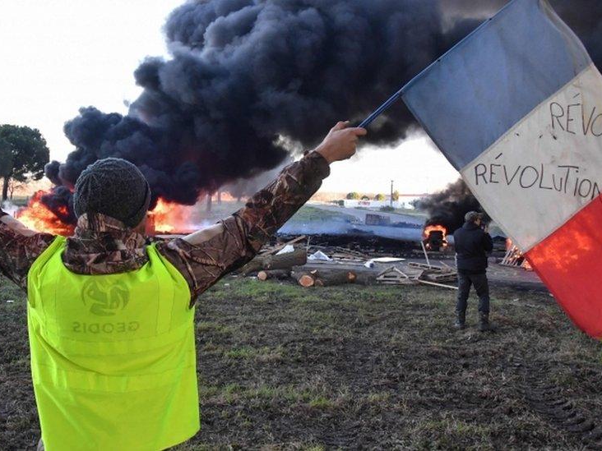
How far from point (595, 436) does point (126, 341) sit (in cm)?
462

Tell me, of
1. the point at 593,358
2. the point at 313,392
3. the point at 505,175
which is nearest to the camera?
the point at 505,175

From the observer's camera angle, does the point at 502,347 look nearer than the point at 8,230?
No

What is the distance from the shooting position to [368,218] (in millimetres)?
35421

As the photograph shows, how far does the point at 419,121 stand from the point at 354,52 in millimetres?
20369

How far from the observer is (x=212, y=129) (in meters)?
21.7

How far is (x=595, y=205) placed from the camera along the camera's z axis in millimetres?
2911

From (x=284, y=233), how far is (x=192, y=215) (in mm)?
4118

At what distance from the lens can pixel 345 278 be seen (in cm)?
1308

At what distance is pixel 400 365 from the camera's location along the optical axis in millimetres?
6570

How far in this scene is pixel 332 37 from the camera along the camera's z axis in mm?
22611

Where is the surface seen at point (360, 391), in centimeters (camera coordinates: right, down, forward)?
(61, 171, 566)

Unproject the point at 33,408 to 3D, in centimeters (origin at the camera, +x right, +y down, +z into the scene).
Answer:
(-245, 168, 482)

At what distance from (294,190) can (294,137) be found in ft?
70.5

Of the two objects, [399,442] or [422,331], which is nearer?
[399,442]

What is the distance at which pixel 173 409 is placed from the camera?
5.92 feet

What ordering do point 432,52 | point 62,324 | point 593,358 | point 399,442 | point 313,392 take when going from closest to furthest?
point 62,324, point 399,442, point 313,392, point 593,358, point 432,52

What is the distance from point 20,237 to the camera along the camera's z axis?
1.79m

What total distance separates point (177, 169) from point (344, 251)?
715cm

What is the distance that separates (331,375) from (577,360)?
3.22 m

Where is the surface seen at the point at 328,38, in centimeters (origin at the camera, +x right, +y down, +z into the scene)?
(112, -774, 2260)

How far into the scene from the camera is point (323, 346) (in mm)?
7340
